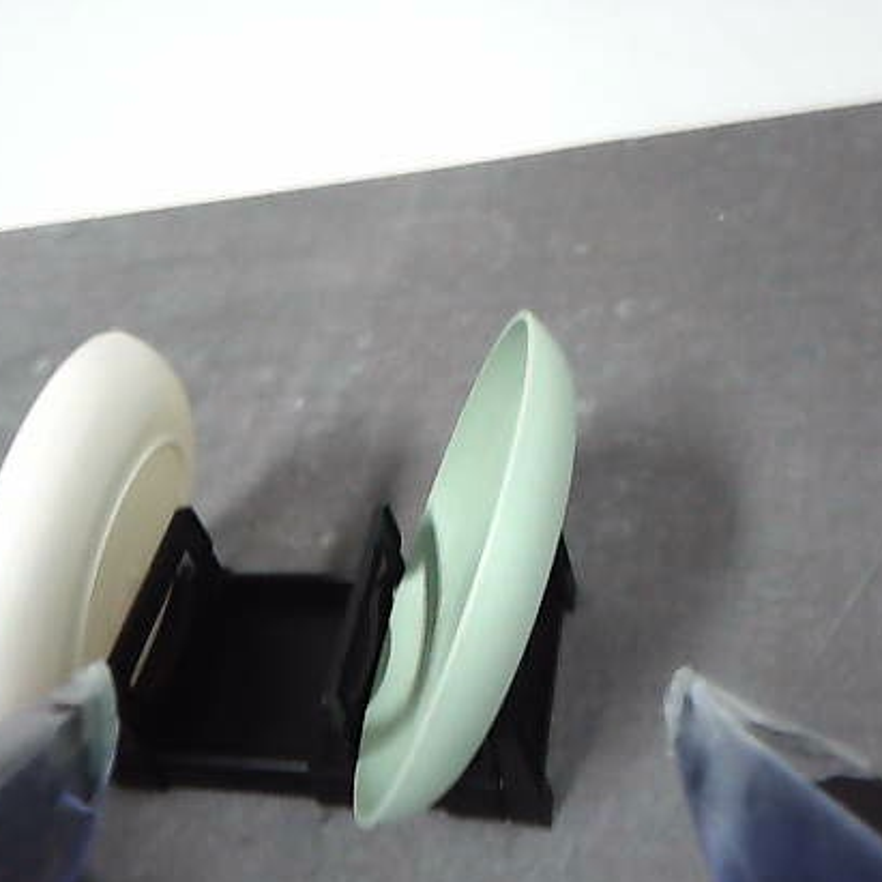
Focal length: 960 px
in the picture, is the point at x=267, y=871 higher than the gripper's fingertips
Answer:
No.
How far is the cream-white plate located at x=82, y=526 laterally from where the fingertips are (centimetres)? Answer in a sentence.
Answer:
That's 11.0 cm to the left.
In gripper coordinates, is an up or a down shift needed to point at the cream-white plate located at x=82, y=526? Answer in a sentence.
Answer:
The gripper should go down.
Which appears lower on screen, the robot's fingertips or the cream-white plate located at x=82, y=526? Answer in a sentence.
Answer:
In the photo, the robot's fingertips appear lower than the cream-white plate located at x=82, y=526.
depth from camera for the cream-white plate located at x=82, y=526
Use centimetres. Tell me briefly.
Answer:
Estimated at 34.1 cm.
